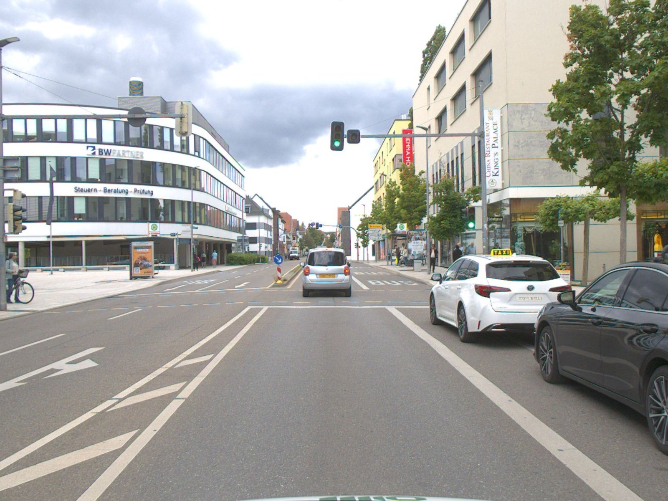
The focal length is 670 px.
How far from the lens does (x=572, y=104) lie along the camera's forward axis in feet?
46.1

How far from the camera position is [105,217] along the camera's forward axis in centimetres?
7155

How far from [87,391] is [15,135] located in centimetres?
6490

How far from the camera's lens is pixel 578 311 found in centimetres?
714

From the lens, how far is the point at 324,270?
71.4ft

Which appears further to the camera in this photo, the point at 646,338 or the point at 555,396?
the point at 555,396

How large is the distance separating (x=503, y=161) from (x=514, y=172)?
4.12ft

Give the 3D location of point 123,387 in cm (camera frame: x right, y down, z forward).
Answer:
(-235, 145, 753)

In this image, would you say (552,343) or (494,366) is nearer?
(552,343)

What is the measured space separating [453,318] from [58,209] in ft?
199

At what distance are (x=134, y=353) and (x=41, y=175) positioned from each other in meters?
61.0

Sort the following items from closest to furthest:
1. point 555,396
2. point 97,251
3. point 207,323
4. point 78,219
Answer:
1. point 555,396
2. point 207,323
3. point 78,219
4. point 97,251

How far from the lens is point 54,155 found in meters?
65.2

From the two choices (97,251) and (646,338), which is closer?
(646,338)

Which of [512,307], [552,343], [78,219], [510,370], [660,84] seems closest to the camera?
[552,343]

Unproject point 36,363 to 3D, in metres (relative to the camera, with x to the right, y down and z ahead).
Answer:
(-4.29, 1.56, 9.76)

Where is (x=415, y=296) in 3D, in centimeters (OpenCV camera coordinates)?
(272, 148, 2260)

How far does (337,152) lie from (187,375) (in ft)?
58.4

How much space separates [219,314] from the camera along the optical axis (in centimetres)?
1658

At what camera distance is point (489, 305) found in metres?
10.7

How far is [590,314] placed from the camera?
6.95 m

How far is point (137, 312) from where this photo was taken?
18.6 meters

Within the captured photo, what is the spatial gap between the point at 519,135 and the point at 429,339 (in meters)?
21.8
